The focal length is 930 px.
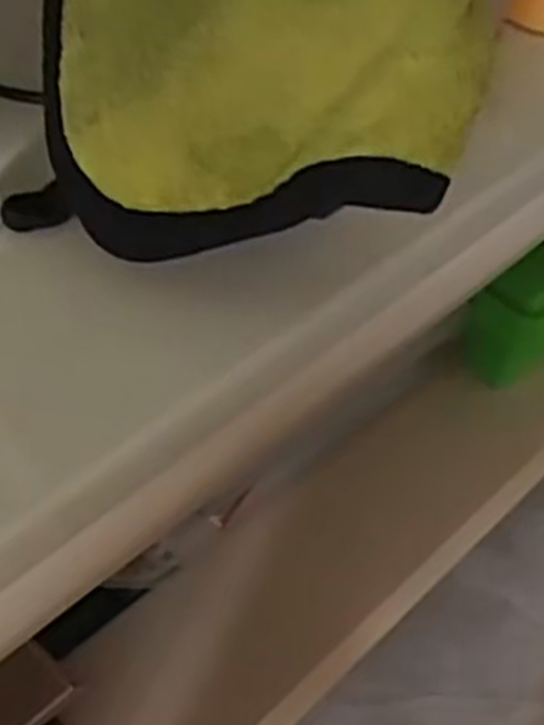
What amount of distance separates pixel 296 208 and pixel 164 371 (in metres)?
0.057

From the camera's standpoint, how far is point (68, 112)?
0.276 metres

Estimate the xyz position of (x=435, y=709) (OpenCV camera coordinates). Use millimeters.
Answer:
(126, 265, 683)

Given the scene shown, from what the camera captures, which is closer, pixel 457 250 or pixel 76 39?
pixel 76 39

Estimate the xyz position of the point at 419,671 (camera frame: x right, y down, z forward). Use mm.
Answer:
(117, 243, 706)

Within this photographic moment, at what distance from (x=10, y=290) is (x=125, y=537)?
82mm

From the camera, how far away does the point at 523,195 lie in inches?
13.80

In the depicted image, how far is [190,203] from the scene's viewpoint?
0.265 metres

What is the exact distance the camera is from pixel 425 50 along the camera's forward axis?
0.236 m

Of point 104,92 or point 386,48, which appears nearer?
point 386,48

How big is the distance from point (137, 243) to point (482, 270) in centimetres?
14.3

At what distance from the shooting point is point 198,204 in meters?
0.265

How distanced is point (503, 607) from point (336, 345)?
1.714 feet

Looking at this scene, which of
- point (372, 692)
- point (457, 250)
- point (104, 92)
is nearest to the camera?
point (104, 92)

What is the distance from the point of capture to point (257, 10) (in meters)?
0.247

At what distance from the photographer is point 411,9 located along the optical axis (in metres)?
0.240

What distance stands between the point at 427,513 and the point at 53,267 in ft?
1.852

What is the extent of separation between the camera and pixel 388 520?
2.609 feet

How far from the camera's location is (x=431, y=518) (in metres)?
0.798

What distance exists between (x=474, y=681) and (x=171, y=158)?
56.5cm

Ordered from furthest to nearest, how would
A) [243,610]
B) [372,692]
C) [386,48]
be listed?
[243,610] → [372,692] → [386,48]

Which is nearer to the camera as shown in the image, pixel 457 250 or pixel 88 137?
pixel 88 137

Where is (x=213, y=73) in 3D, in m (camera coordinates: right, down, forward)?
(-0.015, -0.072, 0.251)
